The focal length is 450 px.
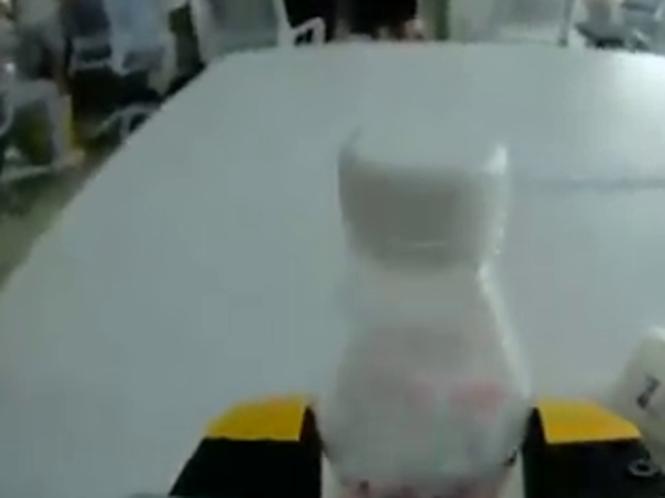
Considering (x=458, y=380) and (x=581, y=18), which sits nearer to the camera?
(x=458, y=380)

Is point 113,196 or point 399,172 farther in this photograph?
point 113,196

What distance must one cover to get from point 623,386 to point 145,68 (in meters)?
2.86

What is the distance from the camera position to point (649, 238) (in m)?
0.30

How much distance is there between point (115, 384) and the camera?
25.5cm

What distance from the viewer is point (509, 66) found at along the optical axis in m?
0.70

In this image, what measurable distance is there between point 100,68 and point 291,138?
237.1 centimetres

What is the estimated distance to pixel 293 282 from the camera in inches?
12.41

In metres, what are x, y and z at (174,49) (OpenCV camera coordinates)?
(-1.147, -1.327, 2.773)

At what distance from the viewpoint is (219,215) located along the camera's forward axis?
39.6 centimetres

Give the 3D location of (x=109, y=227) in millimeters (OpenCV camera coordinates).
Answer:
(-218, -16, 398)

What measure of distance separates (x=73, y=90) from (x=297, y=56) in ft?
7.45

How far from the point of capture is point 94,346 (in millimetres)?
281

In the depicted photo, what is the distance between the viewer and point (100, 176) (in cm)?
49.3

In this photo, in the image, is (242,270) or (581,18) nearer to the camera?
(242,270)

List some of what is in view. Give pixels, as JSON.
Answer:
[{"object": "small clear bottle", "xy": [424, 348]}]

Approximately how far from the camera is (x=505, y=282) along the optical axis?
291mm

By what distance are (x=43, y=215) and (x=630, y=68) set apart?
101.92 inches
